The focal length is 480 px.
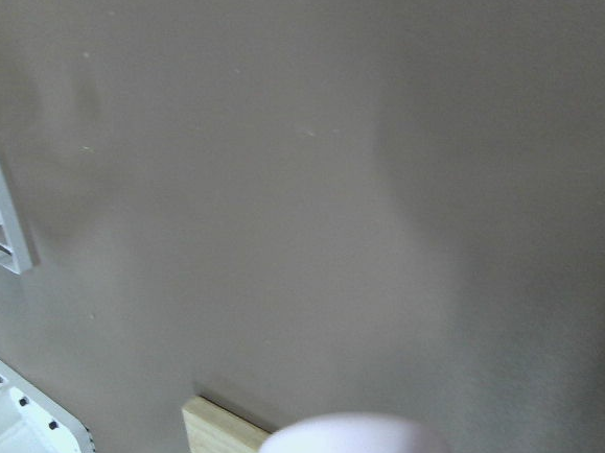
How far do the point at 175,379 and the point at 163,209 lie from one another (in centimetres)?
16.8

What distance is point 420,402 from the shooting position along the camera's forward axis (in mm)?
265

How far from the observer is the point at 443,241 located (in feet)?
0.706

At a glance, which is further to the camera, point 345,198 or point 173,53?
point 173,53

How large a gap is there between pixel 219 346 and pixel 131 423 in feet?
0.737

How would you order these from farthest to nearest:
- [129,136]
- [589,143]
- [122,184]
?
1. [122,184]
2. [129,136]
3. [589,143]

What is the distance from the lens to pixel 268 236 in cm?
27.6

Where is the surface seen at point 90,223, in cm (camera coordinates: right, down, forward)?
(-16.4, -0.2, 37.8)

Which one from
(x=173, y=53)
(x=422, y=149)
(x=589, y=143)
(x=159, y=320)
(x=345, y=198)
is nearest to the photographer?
(x=589, y=143)

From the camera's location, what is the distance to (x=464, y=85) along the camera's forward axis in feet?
0.598

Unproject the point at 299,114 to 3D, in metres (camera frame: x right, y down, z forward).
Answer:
(-0.001, -0.053, 0.229)

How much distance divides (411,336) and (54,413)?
0.528 metres

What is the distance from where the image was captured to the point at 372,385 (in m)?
0.280

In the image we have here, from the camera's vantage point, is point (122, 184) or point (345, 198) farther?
point (122, 184)

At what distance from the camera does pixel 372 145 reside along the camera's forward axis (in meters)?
0.215

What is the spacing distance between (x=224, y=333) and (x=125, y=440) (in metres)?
0.285

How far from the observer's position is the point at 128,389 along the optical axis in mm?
470

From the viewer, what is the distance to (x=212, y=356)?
36.3cm

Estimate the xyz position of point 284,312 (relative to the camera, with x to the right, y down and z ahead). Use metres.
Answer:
(-0.011, 0.053, 0.296)

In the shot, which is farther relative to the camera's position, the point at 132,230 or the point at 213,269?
the point at 132,230

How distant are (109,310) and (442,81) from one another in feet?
1.143

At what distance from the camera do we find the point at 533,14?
160mm

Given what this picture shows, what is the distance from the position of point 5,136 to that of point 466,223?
1.212ft
